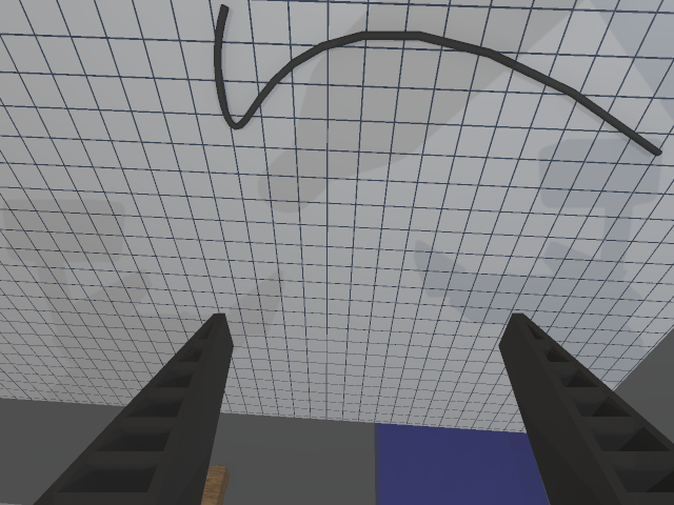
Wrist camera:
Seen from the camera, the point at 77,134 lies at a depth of 25 cm.
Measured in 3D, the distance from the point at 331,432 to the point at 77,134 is 245 cm.
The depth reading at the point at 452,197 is 27 cm.
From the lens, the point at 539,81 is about 21 cm away.
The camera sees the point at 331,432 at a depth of 238 cm.
